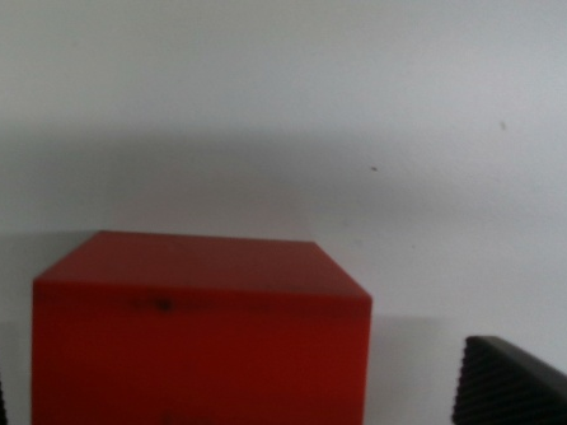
Distance from the fingertips to the red cube located at x=198, y=340: 3.1 centimetres.
